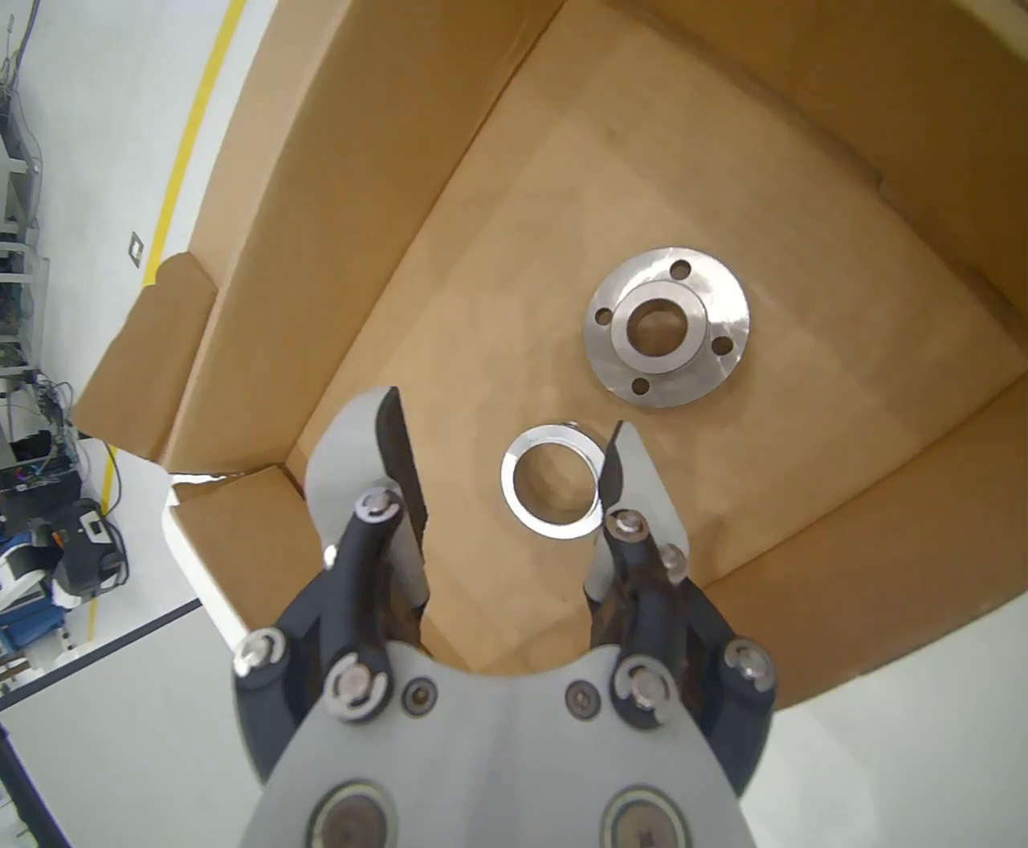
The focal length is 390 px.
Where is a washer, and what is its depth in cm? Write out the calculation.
Pixel: (548, 434)
Edges: (552, 423), (552, 537)
Size in the image = 537 - 423 = 114 px
Actual size ≈ 4.9 cm
Distance = focal length · actual size / size in the image = 390 · 4.9 / 114 = 16.8 cm
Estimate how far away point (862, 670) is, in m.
0.080
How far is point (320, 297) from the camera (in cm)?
18.5
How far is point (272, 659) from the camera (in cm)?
6.7
